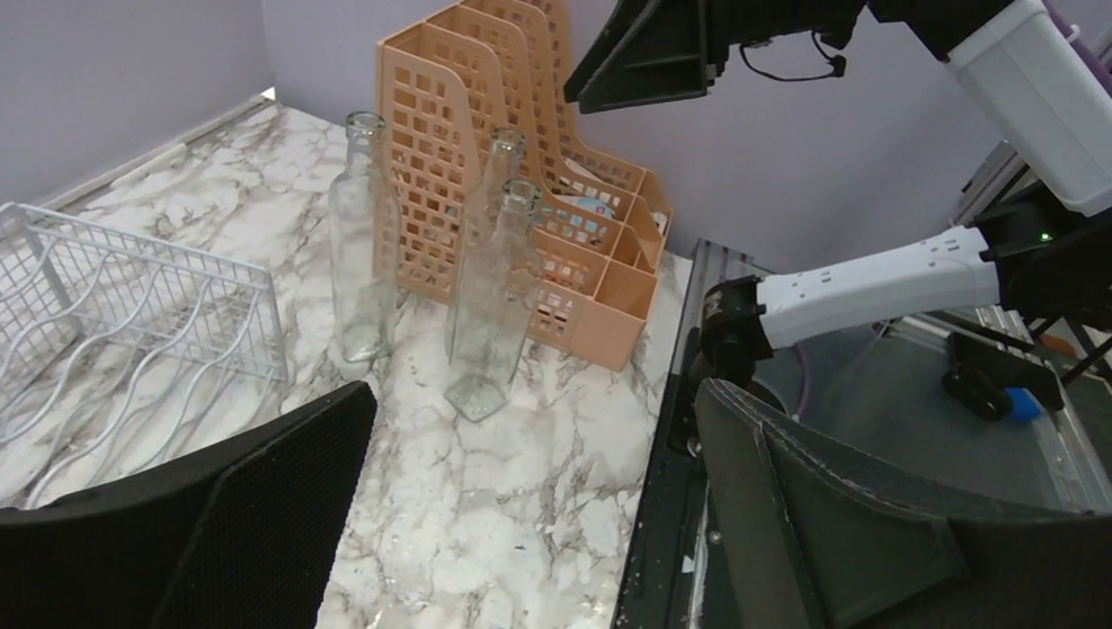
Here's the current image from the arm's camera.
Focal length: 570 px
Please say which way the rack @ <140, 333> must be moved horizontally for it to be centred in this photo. right
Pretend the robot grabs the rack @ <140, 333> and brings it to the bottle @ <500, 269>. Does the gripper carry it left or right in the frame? right
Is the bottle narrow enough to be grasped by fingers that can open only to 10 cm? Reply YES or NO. YES
